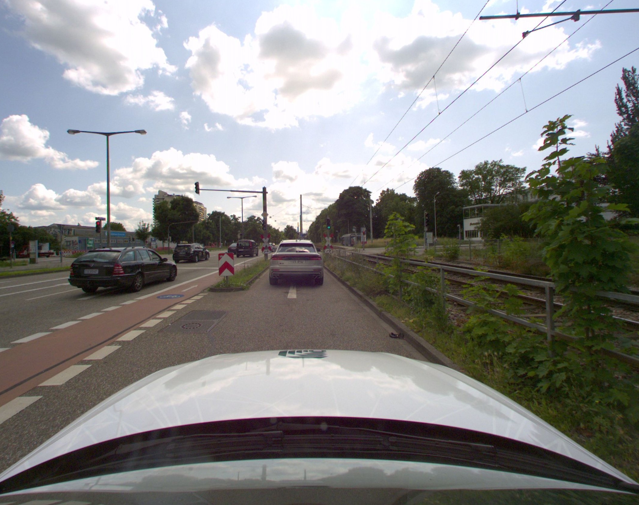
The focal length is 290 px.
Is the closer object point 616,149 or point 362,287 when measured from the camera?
point 362,287

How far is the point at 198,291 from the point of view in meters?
9.11

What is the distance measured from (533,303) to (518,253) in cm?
740

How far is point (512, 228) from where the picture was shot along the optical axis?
77.2 feet

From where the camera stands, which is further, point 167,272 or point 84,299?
point 167,272

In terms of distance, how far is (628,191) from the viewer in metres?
18.3

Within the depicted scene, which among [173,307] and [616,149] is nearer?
[173,307]

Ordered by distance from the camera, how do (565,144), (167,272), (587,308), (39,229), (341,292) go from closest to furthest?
(565,144) → (587,308) → (341,292) → (167,272) → (39,229)

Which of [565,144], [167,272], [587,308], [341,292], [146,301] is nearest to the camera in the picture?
[565,144]

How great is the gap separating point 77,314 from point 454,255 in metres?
19.5

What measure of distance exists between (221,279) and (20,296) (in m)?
6.13

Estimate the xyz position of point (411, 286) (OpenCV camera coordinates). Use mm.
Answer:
(1662, 601, 5585)

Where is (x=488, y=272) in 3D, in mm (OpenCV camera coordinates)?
(2273, 257, 4180)

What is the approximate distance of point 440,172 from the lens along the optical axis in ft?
233

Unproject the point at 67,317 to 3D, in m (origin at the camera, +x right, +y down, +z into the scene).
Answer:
(-5.23, 1.33, 5.74)

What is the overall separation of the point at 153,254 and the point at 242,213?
148 feet

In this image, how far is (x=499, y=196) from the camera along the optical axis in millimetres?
70243

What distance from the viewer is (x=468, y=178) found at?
70708mm

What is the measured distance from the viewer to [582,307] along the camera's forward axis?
596 cm

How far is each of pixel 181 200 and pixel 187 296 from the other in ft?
195

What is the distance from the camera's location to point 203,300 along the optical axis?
7.59 metres

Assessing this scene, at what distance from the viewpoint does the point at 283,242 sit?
10.6 metres

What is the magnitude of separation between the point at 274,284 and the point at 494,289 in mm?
7860
